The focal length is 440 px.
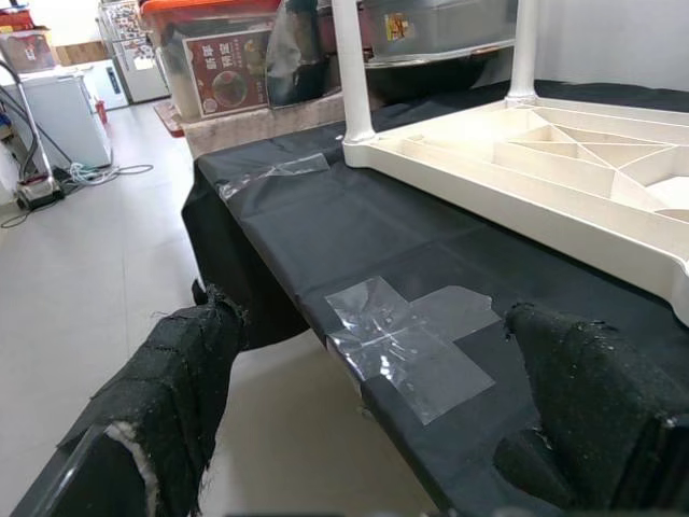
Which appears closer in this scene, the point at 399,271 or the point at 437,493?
the point at 437,493

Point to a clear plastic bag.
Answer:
(416,340)

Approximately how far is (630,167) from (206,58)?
1045 mm

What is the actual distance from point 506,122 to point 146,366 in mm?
748

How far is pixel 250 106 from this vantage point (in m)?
1.22

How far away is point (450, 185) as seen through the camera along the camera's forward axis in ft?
1.65

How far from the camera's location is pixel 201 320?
0.09 metres

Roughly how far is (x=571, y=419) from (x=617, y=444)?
0.01m

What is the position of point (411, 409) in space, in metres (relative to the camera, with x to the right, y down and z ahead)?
(0.039, 0.094, 0.272)

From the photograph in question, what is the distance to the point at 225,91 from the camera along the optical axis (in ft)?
3.89

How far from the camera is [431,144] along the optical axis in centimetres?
62.0

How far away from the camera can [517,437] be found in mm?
90

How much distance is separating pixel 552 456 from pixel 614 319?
10.67 inches

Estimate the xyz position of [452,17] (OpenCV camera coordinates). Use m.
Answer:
(0.224, -0.516, 0.940)

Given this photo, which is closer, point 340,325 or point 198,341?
point 198,341

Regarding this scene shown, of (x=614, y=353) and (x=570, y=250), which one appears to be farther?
(x=570, y=250)

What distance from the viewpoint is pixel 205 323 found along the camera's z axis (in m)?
0.09

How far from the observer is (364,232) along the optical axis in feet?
1.60
